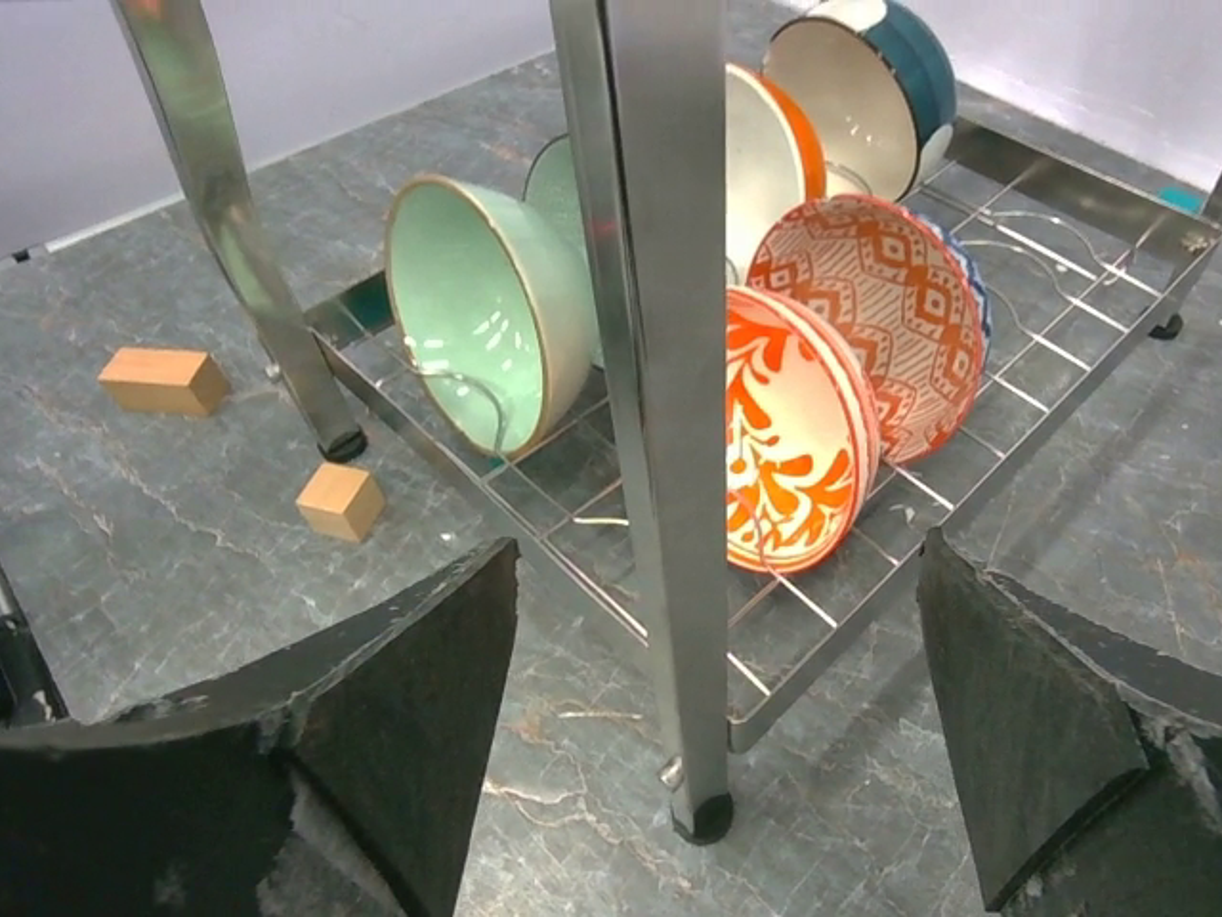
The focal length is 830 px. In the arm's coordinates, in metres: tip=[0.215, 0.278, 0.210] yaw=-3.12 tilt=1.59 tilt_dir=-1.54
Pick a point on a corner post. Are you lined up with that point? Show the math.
Corner post: at (655, 381)
Where the gripper would land, going straight down: (719, 862)
Error right in the image ≈ -0.010 m
Error up in the image ≈ 0.012 m
Image right, in the arm's axes = (cos(yaw), sin(yaw)) = (cos(-3.12), sin(-3.12)) = (-1.000, -0.022)
Image up, in the arm's axes = (-sin(yaw), cos(yaw)) = (0.022, -1.000)
Move = error right × image right + error up × image up = -0.010 × (-1.000, -0.022) + 0.012 × (0.022, -1.000) = (0.010, -0.012) m
Goal = tip + move = (0.215, 0.278) + (0.010, -0.012) = (0.225, 0.266) m
Length of the move = √(0.010² + (-0.012)²) = 0.016 m
Lined up (within 0.02 m)? 0.016 < 0.02, so yes
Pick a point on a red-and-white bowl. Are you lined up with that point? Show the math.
Red-and-white bowl: at (791, 430)
Where the gripper would land, going straight down: (719, 862)
Error right in the image ≈ 0.029 m
Error up in the image ≈ 0.153 m
Image right, in the arm's axes = (cos(yaw), sin(yaw)) = (cos(-3.12), sin(-3.12)) = (-1.000, -0.022)
Image up, in the arm's axes = (-sin(yaw), cos(yaw)) = (0.022, -1.000)
Move = error right × image right + error up × image up = 0.029 × (-1.000, -0.022) + 0.153 × (0.022, -1.000) = (-0.026, -0.154) m
Goal = tip + move = (0.215, 0.278) + (-0.026, -0.154) = (0.189, 0.124) m
Length of the move = √((-0.026)² + (-0.154)²) = 0.156 m
Lined up (within 0.02 m)? 0.156 ≥ 0.02, so no
